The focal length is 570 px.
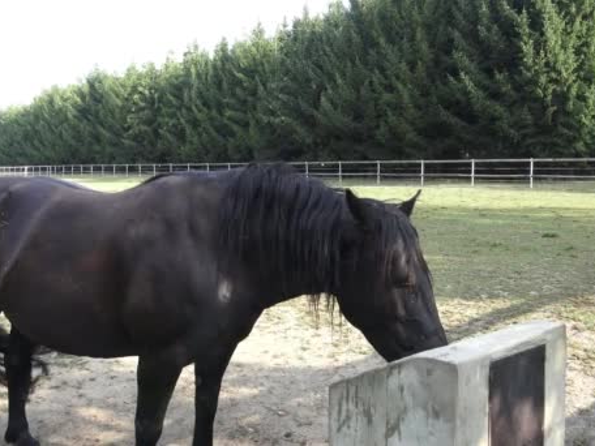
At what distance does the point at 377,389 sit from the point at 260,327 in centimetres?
428

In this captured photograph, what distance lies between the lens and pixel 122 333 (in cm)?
248

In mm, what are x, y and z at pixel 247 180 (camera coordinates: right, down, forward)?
(-218, -184, 2482)

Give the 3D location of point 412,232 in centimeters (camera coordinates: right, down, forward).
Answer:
(43, 4, 212)

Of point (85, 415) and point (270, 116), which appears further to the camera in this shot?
point (270, 116)

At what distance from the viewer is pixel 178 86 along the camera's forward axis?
47.0 m

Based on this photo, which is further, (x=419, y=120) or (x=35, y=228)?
(x=419, y=120)

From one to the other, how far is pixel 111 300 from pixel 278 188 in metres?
0.86

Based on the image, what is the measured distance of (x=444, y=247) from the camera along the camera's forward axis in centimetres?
920

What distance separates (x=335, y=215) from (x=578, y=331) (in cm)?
338

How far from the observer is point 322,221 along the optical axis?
2.28m

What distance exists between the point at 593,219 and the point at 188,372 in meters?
10.5

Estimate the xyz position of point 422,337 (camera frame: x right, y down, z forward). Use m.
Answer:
(0.44, 0.40, 2.02)

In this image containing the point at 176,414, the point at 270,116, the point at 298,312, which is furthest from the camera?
the point at 270,116

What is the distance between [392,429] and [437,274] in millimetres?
6171

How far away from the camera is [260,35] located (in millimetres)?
43177

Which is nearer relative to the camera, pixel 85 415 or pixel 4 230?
pixel 4 230

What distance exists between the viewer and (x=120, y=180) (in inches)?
1509

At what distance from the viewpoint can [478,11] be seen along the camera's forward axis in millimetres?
25430

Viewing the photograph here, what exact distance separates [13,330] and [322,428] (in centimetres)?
186

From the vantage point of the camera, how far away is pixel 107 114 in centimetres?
5365

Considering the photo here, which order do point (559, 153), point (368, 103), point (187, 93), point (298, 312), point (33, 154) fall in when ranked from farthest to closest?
point (33, 154), point (187, 93), point (368, 103), point (559, 153), point (298, 312)

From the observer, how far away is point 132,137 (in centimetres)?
5023
